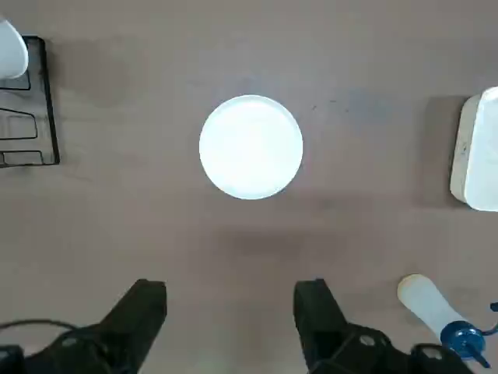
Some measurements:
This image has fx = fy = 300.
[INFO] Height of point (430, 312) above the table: 104 mm.
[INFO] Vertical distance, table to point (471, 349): 169 mm.
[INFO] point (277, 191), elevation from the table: 25 mm.
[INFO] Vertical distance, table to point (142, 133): 0 mm.
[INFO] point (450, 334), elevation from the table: 158 mm.
